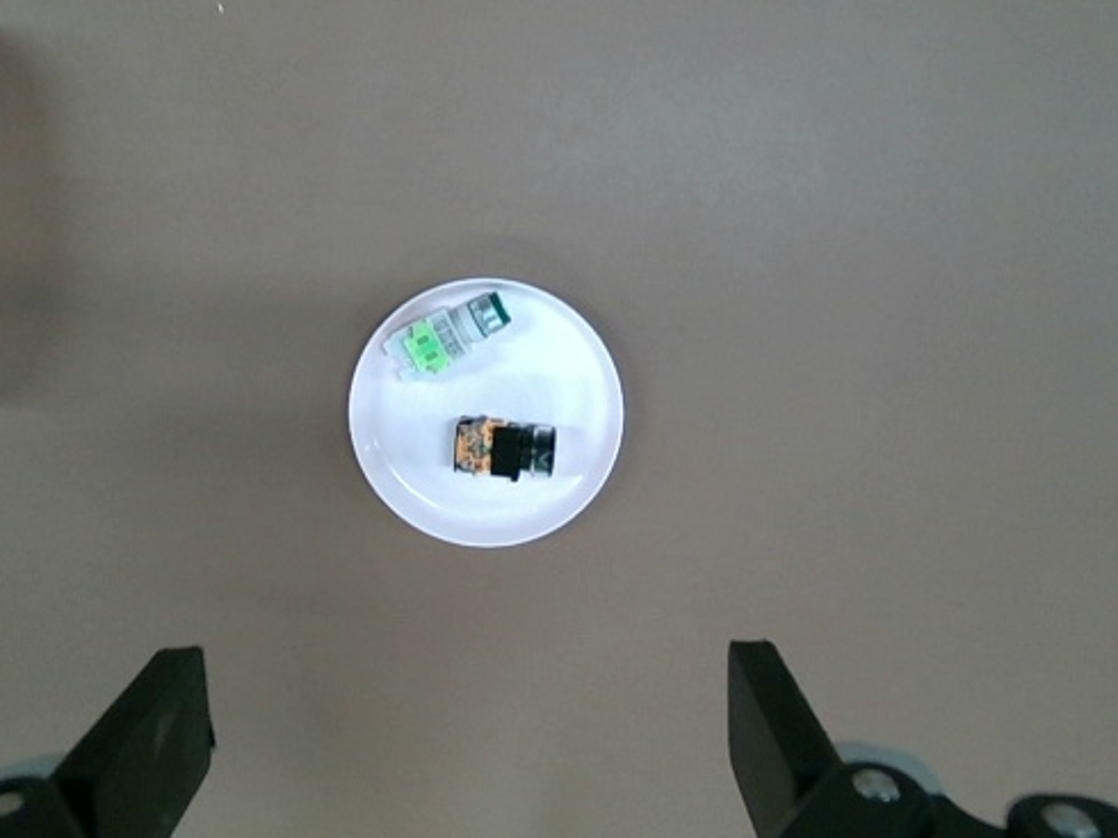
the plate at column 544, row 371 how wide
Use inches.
Something like 7.2 in.
